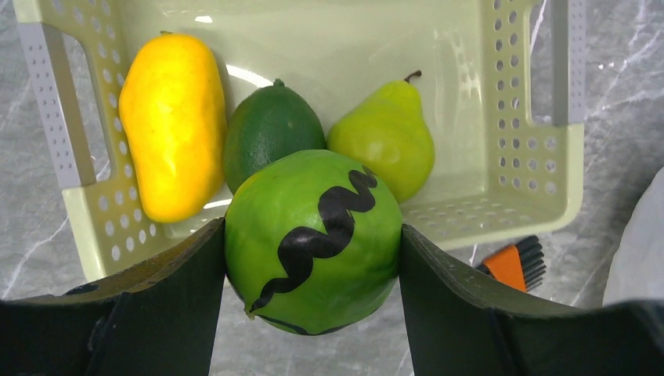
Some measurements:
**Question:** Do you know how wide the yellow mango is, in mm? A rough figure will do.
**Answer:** 60 millimeters.

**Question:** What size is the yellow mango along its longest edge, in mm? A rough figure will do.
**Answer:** 110 millimeters.

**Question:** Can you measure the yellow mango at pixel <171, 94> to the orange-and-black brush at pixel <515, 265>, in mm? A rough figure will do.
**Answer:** 303 millimeters.

